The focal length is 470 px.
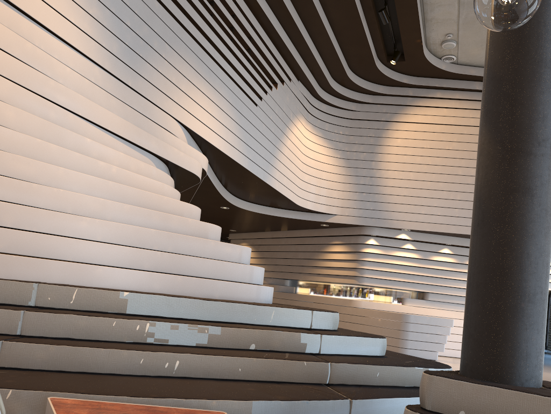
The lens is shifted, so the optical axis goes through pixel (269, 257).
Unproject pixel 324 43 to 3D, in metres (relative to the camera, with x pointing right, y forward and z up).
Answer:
(0.99, 8.58, 3.87)

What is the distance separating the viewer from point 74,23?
3.98 meters

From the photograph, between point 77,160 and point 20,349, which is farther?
point 77,160

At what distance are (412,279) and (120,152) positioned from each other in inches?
317

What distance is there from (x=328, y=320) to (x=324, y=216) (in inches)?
251

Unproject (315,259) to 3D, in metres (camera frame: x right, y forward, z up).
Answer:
(1.14, 11.87, -0.03)

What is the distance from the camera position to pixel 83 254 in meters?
3.59

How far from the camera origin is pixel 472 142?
10.1 metres

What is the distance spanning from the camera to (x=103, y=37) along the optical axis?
4301 mm

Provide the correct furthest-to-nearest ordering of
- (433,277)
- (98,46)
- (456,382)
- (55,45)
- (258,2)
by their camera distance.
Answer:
(433,277)
(258,2)
(98,46)
(55,45)
(456,382)

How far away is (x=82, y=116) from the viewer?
161 inches

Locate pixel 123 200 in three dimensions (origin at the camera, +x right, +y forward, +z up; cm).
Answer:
(-126, 408, 49)

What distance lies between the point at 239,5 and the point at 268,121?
1.83 m

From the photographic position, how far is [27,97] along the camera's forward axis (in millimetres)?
3604

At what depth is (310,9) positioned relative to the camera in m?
7.60

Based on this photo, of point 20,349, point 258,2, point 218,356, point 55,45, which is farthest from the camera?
point 258,2

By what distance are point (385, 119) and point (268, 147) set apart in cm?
362

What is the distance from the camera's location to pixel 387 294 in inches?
447

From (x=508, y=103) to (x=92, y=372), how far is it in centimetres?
284

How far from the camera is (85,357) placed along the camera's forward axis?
3005mm

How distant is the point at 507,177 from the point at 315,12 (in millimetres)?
6433

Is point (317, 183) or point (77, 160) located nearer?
point (77, 160)

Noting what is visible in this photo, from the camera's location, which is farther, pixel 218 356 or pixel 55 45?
pixel 55 45
